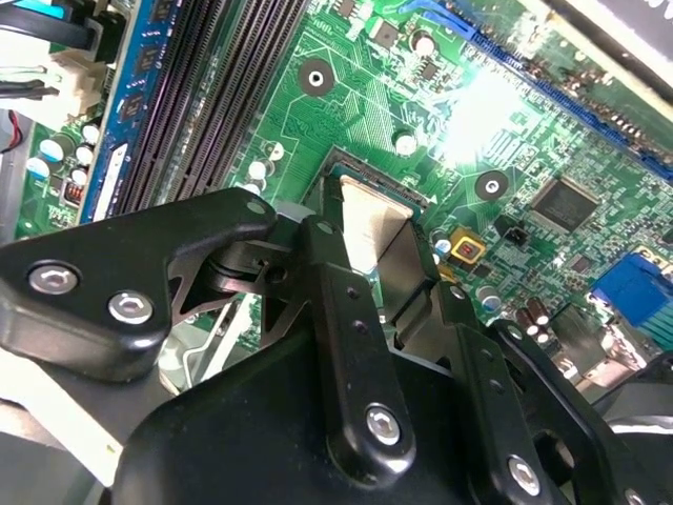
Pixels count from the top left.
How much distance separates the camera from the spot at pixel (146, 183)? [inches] About 6.1 in.
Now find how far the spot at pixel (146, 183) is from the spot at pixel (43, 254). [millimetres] About 93 mm.
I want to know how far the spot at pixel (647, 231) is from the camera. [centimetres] About 16.4 cm.
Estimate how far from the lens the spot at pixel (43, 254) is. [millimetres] About 67 mm.
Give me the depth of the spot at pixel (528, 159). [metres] About 0.151 m.
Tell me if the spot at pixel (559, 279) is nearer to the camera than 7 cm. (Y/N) N.
